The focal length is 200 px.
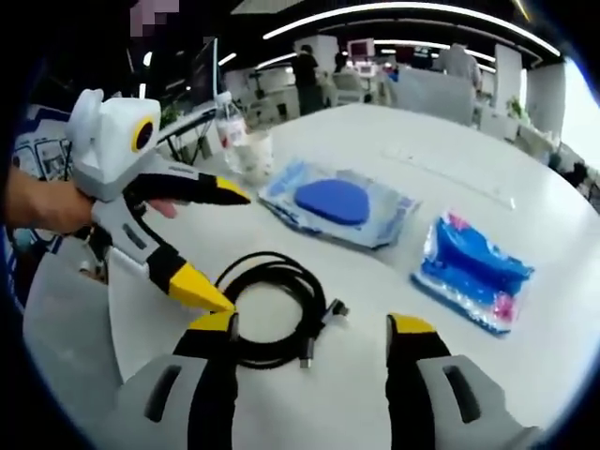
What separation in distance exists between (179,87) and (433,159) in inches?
225.88

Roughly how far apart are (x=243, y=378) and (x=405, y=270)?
18.1 cm

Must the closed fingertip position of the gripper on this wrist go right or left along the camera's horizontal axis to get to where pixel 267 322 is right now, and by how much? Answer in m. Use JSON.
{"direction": "left", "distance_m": 0.048}

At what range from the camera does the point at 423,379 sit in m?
0.05

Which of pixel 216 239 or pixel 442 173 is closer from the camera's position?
pixel 216 239

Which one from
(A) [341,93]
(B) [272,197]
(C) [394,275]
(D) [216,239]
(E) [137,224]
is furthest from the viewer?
(A) [341,93]

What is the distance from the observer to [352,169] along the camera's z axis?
13.33 inches

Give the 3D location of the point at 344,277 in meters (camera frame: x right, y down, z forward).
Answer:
(0.035, 0.048, 0.186)

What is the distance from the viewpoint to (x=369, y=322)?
5.91 inches

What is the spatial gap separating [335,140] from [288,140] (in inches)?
5.25

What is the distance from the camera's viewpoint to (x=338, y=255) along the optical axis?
207 mm

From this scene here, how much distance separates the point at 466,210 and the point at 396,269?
16.5 centimetres

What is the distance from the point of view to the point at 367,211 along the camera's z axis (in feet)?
0.77

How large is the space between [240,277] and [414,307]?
17.2cm

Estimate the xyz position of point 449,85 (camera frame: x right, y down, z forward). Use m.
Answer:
(0.760, -0.773, 0.652)

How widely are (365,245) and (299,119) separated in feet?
2.24

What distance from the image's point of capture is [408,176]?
0.992 feet

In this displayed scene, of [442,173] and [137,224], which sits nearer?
[137,224]

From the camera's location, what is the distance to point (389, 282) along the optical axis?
174 millimetres

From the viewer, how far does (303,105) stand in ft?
9.76

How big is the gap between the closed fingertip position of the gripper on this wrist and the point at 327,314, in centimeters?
2.4

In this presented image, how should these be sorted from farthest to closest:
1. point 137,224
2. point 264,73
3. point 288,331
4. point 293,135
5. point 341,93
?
point 264,73, point 341,93, point 293,135, point 288,331, point 137,224

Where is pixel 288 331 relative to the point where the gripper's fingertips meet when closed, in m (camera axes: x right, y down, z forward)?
(-0.029, 0.033, 0.027)

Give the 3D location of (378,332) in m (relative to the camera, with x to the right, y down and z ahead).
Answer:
(0.058, 0.086, 0.142)

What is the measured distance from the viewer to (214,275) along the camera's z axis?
210 millimetres

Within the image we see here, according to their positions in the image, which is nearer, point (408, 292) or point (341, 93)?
point (408, 292)

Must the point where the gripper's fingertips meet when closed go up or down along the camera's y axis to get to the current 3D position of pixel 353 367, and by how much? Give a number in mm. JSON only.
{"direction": "down", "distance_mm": 52}
